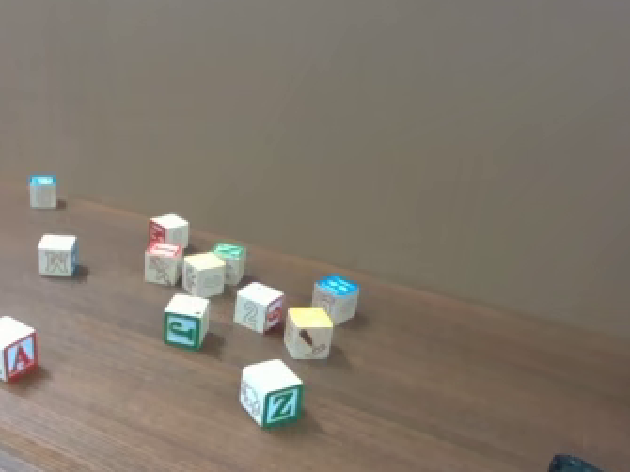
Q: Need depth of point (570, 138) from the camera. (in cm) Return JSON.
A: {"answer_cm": 56}
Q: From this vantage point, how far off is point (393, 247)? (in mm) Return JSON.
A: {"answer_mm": 643}
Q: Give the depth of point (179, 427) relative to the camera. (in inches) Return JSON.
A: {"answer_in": 15}
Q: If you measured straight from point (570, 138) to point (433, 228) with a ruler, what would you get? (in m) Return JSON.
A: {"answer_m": 0.14}
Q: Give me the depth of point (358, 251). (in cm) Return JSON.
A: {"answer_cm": 66}
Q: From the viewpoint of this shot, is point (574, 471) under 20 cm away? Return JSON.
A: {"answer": true}
